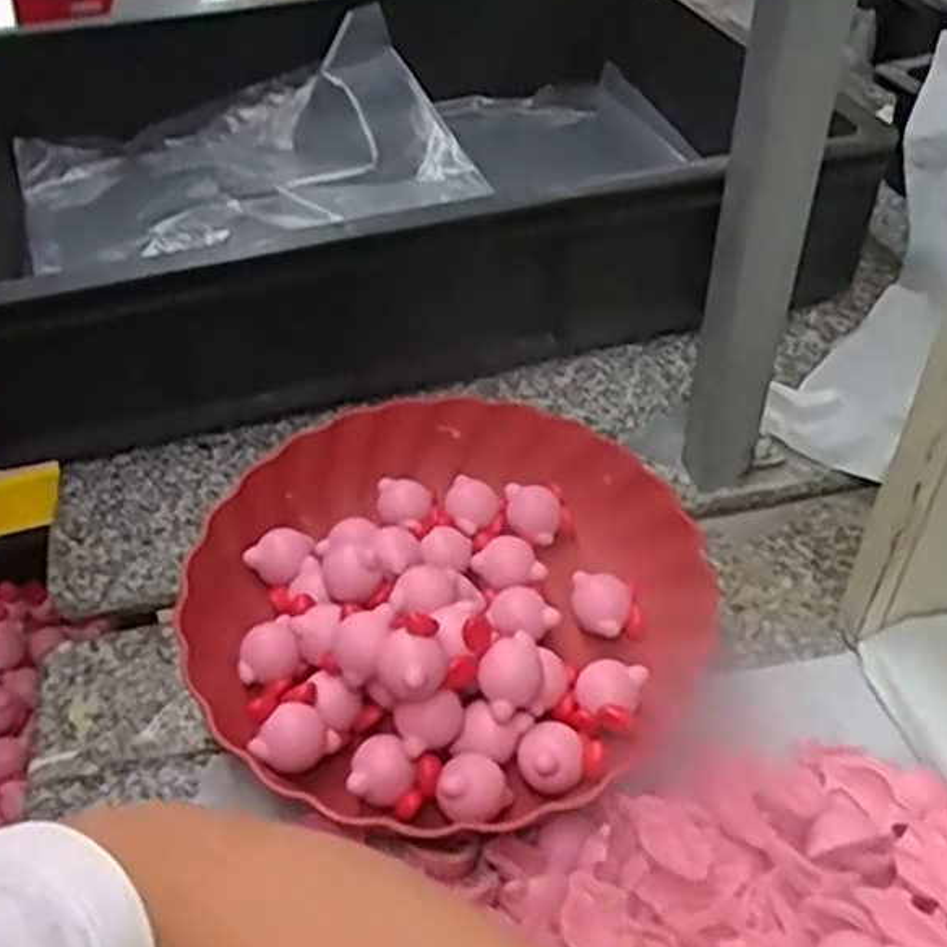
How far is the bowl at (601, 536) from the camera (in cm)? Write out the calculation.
Opposite edges: (176, 615), (717, 615)
Real size ≈ 26.3 cm
Apparent size = 717 - 176 = 541 px
Focal length ≈ 1010 px
Depth = focal length × real size / apparent size = 1010 × 26.3 / 541 = 49.1 cm
